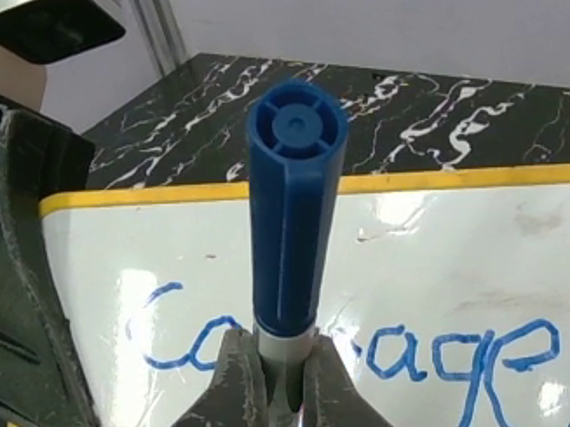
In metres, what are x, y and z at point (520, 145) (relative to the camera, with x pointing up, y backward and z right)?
(0.051, -0.517, 0.178)

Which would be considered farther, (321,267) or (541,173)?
(541,173)

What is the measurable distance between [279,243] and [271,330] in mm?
26

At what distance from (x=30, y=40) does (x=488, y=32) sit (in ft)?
1.434

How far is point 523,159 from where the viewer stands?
0.501m

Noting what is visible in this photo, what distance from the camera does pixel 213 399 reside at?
103mm

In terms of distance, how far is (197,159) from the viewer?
0.612 m

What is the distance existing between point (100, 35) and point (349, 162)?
31.6 centimetres

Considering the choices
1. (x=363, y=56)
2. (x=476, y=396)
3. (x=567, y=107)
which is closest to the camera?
(x=476, y=396)

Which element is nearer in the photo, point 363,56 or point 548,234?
point 548,234

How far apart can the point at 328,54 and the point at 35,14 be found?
49.4cm

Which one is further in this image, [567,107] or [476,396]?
[567,107]

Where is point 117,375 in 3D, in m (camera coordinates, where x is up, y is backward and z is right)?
(-0.056, -0.231, -0.057)

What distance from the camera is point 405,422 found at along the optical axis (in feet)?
0.657

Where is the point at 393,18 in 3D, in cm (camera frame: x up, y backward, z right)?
(17.8, -63.9, 9.9)

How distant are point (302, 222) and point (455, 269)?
12.6 cm

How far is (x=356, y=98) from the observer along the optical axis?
638 mm

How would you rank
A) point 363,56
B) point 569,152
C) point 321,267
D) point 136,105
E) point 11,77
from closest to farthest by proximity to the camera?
point 321,267 → point 11,77 → point 569,152 → point 363,56 → point 136,105

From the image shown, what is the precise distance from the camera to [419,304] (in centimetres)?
20.5

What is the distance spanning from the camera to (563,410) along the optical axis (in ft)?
0.613

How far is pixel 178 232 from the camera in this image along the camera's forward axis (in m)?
0.233

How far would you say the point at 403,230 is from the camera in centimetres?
21.0

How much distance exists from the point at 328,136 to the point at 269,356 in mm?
52
